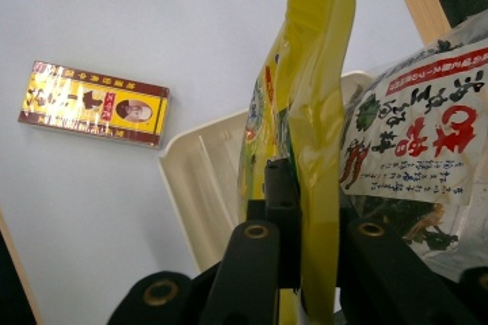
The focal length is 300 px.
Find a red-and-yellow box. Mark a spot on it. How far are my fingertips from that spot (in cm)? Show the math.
Where the fingertips would meet: at (292, 179), depth ≈ 11.2 cm
Red-and-yellow box: at (80, 102), depth ≈ 27.1 cm
Forward = object depth - fingertip depth = 27.1 - 11.2 = 15.9 cm
Right of the fingertips ≈ -18.3 cm
Down from the fingertips ≈ -6.3 cm
Total distance = √(forward² + right² + down²) = √(15.9² + (-18.3)² + (-6.3)²) = 25.0 cm
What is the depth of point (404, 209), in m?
0.169
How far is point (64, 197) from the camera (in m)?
0.280
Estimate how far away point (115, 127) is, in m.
0.275
